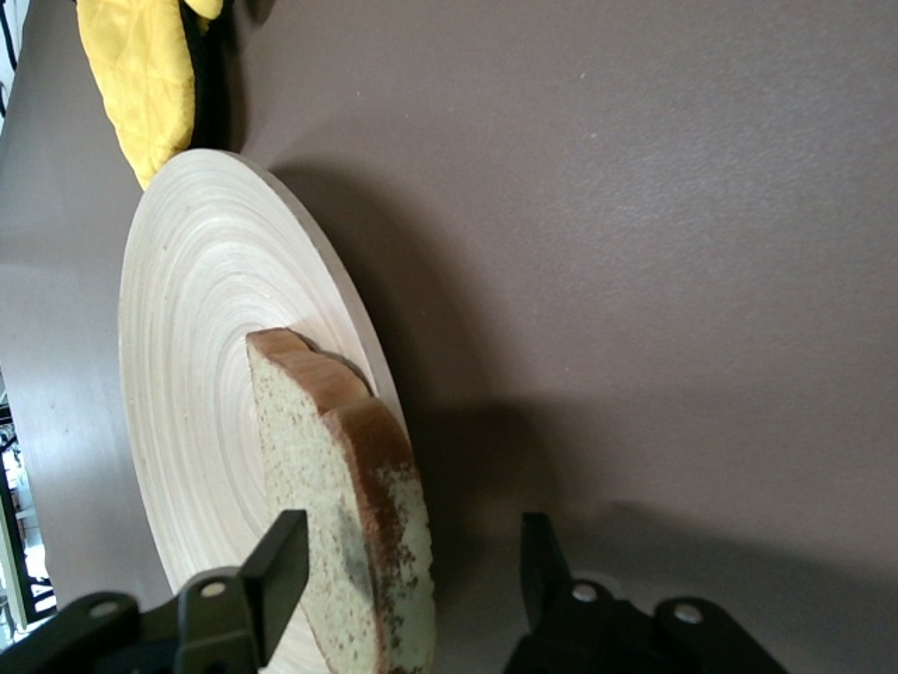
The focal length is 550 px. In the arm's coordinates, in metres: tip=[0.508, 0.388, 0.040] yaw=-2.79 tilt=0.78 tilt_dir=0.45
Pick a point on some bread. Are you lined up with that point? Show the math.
Bread: pixel (344, 493)
Spot straight below the gripper: (416, 536)
Offset right in the image ≈ -0.009 m
Offset up in the image ≈ 0.018 m
Image right, in the arm's axes = (cos(yaw), sin(yaw)) = (cos(-2.79), sin(-2.79)) = (-0.939, -0.344)
Image up, in the arm's axes = (-sin(yaw), cos(yaw)) = (0.344, -0.939)
Move = offset right × image right + offset up × image up = -0.009 × (-0.939, -0.344) + 0.018 × (0.344, -0.939) = (0.015, -0.014) m
Target = tip + move = (0.508, 0.388) + (0.015, -0.014) = (0.523, 0.374) m
Length of the move = √(0.015² + (-0.014)²) = 0.021 m
Lined up (within 0.02 m)? 0.021 ≥ 0.02, so no
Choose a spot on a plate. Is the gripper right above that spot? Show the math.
Plate: pixel (198, 350)
Spot straight below the gripper: (416, 536)
Offset right in the image ≈ -0.224 m
Offset up in the image ≈ 0.023 m
Image right, in the arm's axes = (cos(yaw), sin(yaw)) = (cos(-2.79), sin(-2.79)) = (-0.939, -0.344)
Image up, in the arm's axes = (-sin(yaw), cos(yaw)) = (0.344, -0.939)
Move = offset right × image right + offset up × image up = -0.224 × (-0.939, -0.344) + 0.023 × (0.344, -0.939) = (0.218, 0.055) m
Target = tip + move = (0.508, 0.388) + (0.218, 0.055) = (0.726, 0.443) m
Length of the move = √(0.218² + 0.055²) = 0.225 m
Lined up (within 0.02 m)? 0.225 ≥ 0.02, so no
